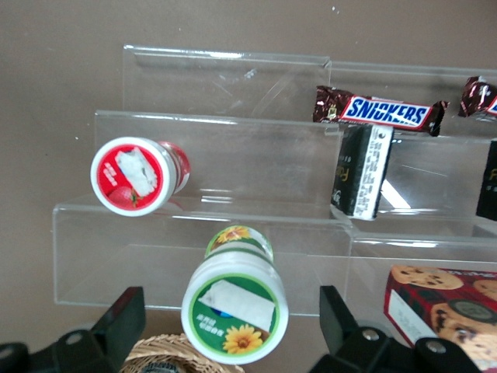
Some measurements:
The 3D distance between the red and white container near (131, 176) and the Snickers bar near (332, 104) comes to 22.5 cm.
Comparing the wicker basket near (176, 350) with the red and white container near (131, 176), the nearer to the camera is the red and white container.
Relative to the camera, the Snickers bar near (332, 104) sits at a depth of 32.5 cm.
